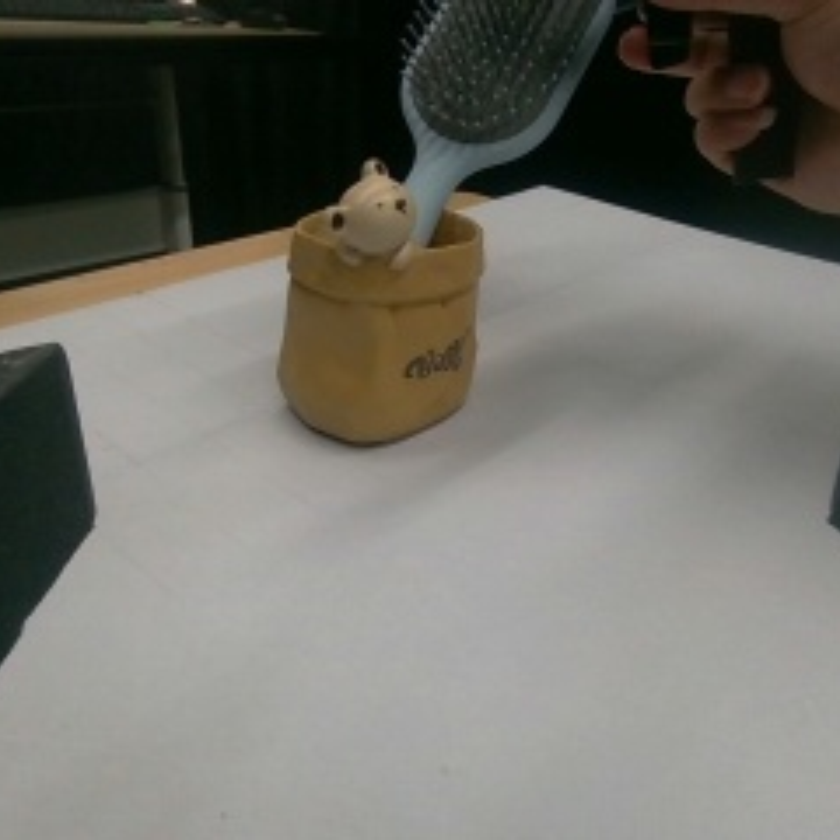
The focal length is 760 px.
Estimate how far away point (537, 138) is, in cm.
29.1
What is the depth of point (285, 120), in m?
2.283
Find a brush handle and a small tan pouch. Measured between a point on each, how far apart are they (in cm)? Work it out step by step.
Brush handle: pixel (754, 47), depth ≈ 29.9 cm
Small tan pouch: pixel (379, 323), depth ≈ 28.0 cm
Difference across the image ≈ 18.5 cm
Depth difference = 29.9 − 28.0 = 1.9 cm
Straight-line distance = √(difference across the image² + depth difference²) = √(18.5² + 1.9²) = 18.6 cm
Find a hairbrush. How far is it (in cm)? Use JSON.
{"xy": [502, 50], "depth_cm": 28.5}
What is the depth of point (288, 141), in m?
2.317
